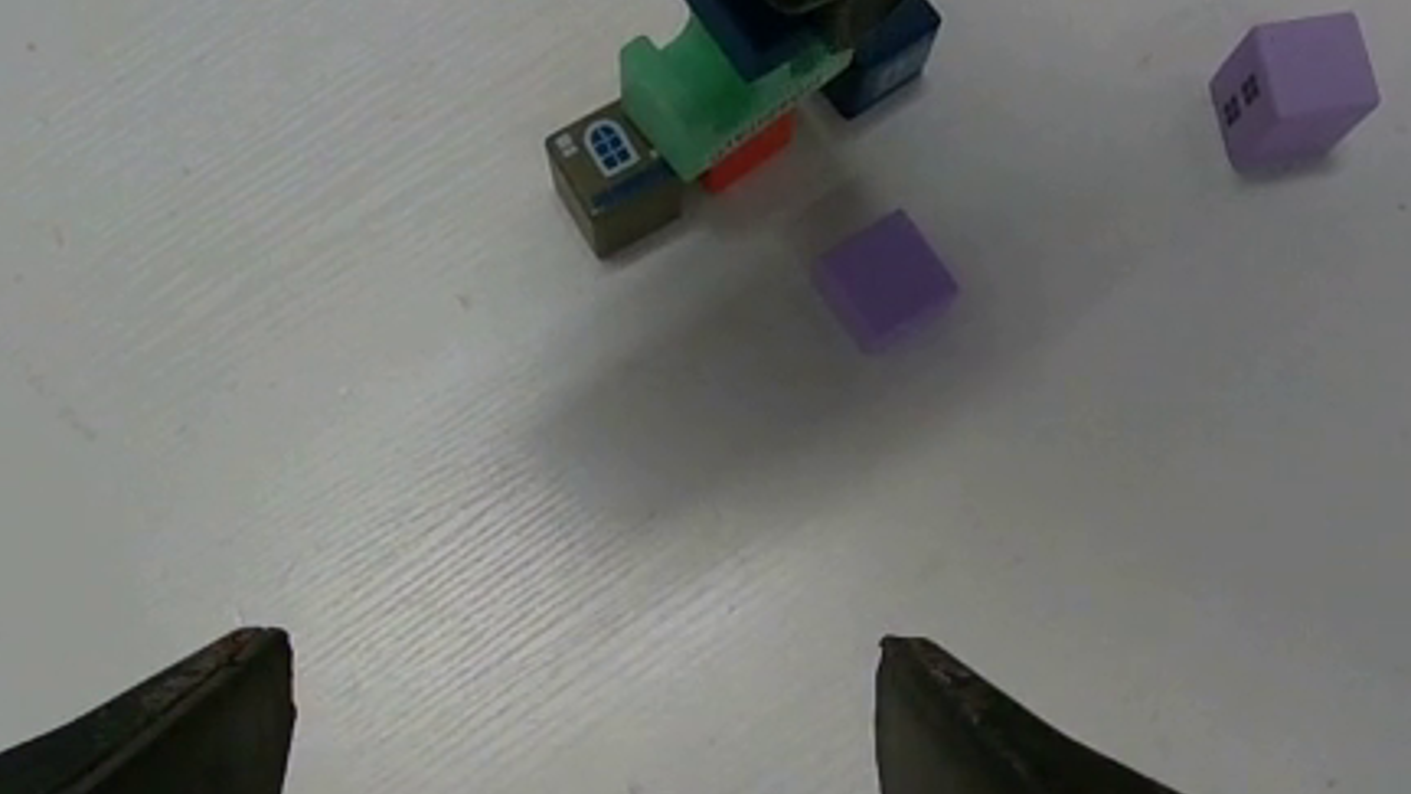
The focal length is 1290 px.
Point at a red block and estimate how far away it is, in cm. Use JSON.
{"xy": [772, 138], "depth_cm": 37.6}
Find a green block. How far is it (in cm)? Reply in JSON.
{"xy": [694, 106], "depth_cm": 33.1}
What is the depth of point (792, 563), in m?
0.362
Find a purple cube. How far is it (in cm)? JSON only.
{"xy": [1295, 83], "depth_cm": 35.1}
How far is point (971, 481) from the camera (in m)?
0.364
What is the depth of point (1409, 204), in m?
0.375
